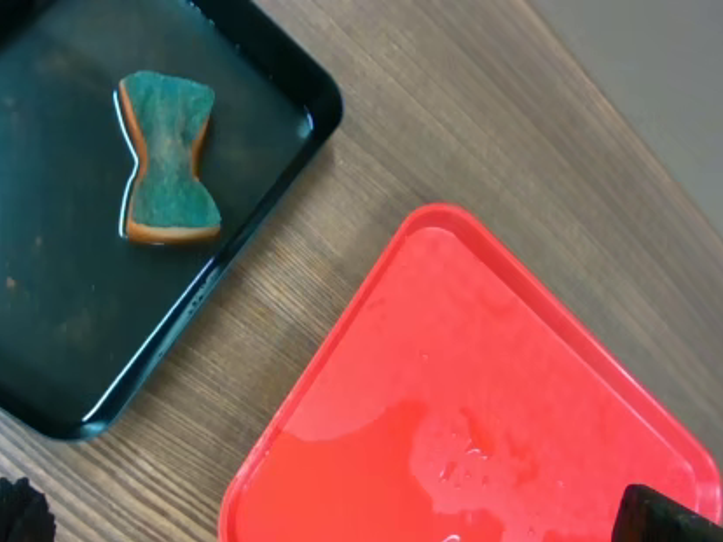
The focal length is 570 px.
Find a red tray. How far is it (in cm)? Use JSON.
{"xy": [465, 430], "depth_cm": 41.4}
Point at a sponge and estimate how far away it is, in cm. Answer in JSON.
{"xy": [170, 210], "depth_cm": 31.3}
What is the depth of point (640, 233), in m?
0.530
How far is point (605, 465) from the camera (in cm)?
46.9
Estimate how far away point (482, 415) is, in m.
0.423
